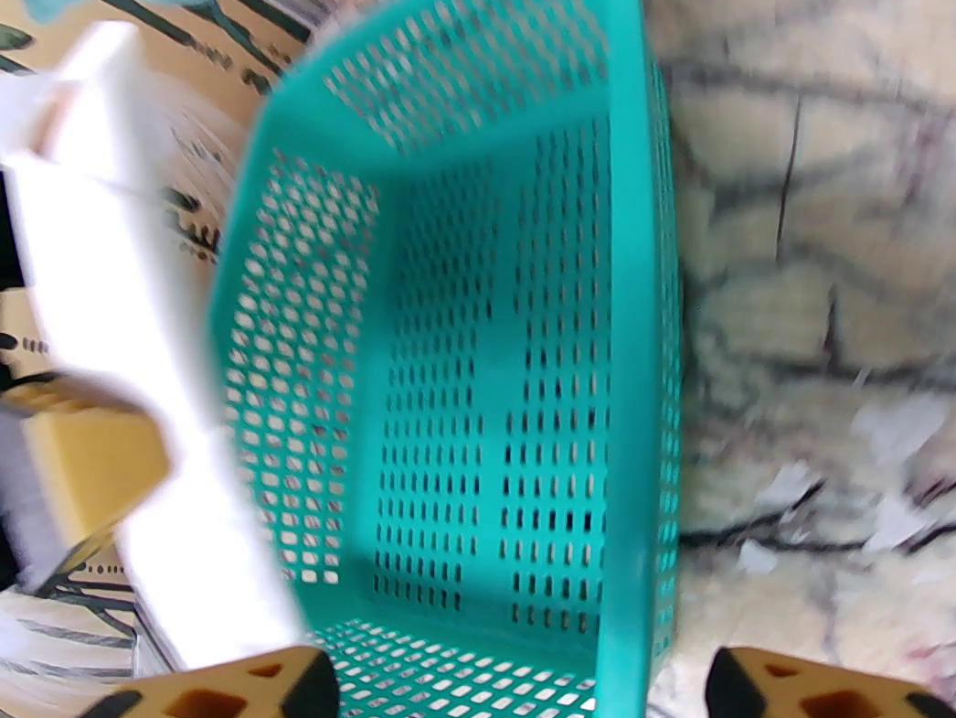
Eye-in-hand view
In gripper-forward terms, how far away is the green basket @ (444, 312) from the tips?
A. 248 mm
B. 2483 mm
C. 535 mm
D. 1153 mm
A
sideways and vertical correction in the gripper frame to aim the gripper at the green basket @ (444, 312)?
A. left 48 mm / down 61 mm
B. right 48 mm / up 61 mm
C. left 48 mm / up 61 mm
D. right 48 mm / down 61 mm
A
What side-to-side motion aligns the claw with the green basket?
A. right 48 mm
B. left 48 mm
B
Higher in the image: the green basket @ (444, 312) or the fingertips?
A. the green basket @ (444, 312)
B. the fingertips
A
